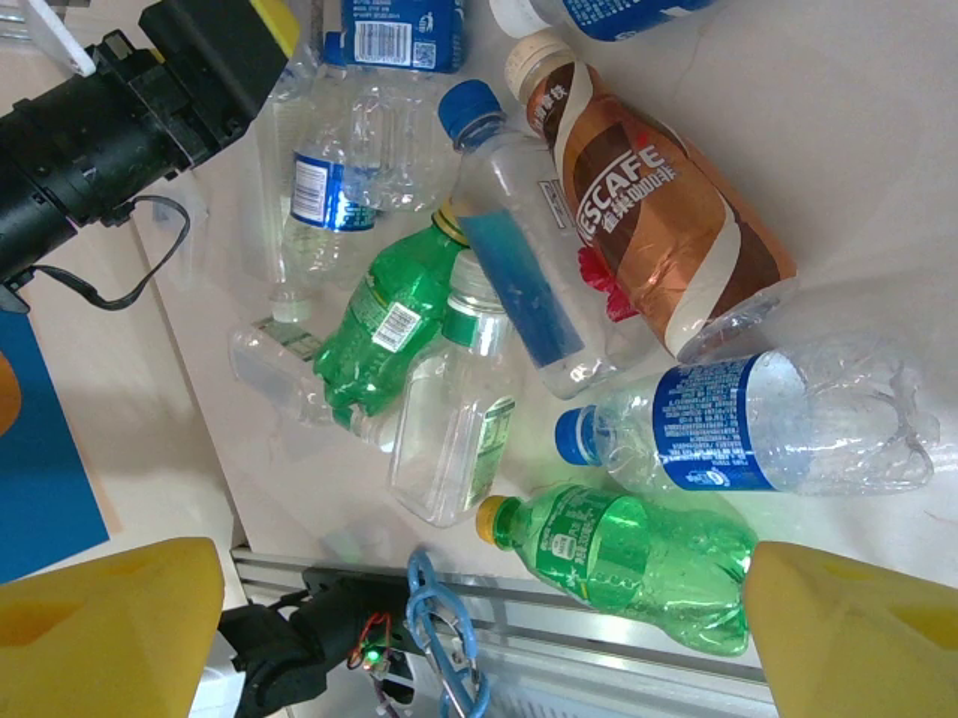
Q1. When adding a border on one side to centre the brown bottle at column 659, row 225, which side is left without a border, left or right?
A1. left

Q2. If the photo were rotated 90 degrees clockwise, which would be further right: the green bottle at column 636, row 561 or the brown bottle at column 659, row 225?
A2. the brown bottle

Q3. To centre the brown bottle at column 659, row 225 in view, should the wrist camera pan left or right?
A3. right

